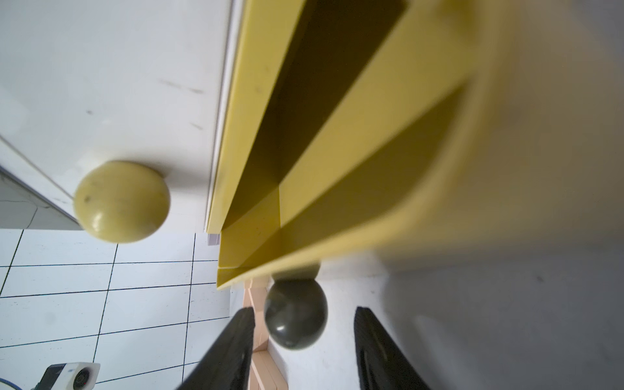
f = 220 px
Query: Please identify which of the point at (315, 322) and the point at (276, 358) is nearest the camera.
A. the point at (315, 322)
B. the point at (276, 358)
Result: A.
Query: How big is the depth gap between the point at (123, 331) and the point at (405, 288)?
A. 0.381 m
B. 0.548 m
Result: A.
Query: Compare the depth of the point at (145, 296) and the point at (513, 311); which is closer to the camera?
A. the point at (145, 296)
B. the point at (513, 311)
Result: B.
Query: Depth of the point at (112, 279) from the viewer?
A. 0.489 m
B. 0.996 m
C. 0.240 m
Result: A.
Query: Estimate how far the point at (276, 358) lies from the point at (112, 279) in the physical scene.
A. 0.333 m
B. 0.486 m
Result: B.
